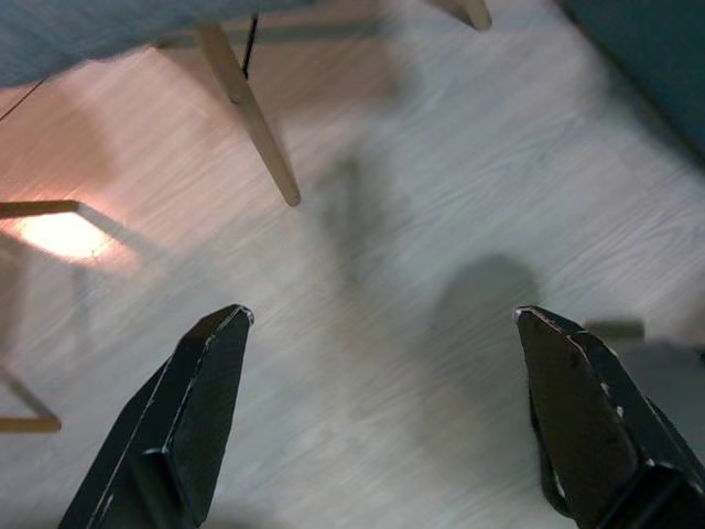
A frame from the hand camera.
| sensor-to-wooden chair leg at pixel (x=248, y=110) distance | 47.3 centimeters |
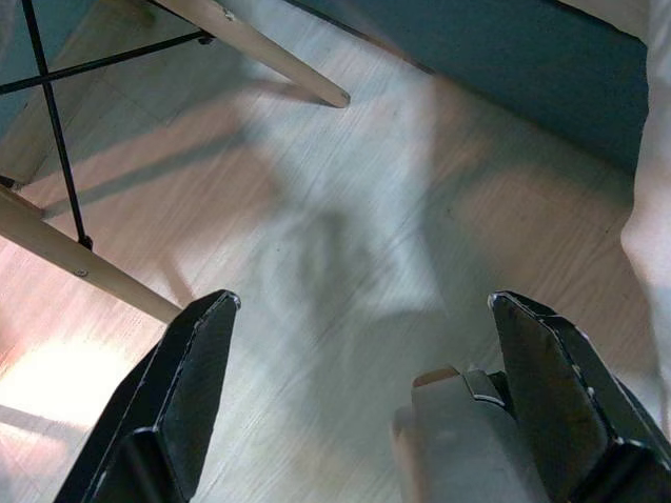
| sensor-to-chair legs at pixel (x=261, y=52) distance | 39.0 centimeters |
